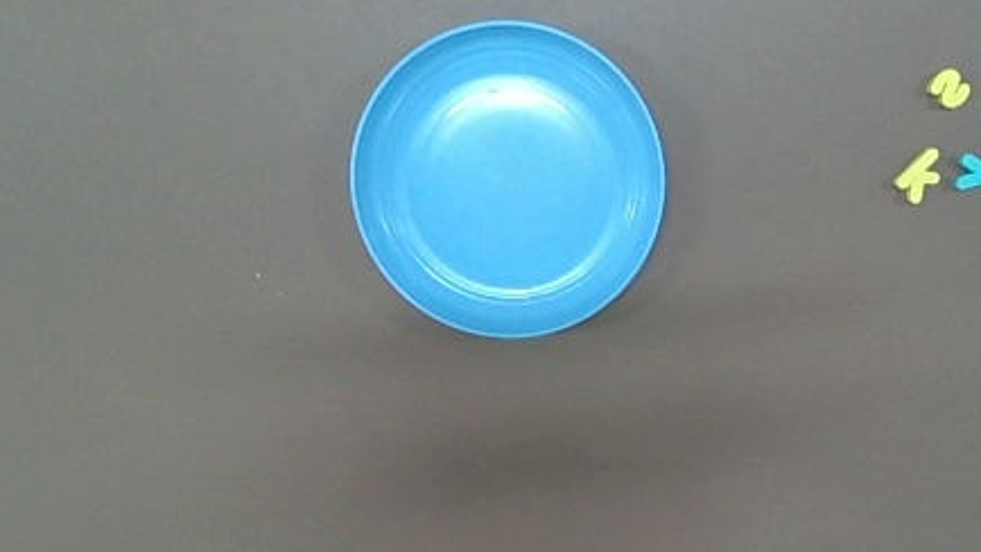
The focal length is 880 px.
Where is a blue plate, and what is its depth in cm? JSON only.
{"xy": [509, 182], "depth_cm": 57.0}
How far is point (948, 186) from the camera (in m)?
0.583
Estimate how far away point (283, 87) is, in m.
0.559
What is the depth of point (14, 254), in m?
0.581
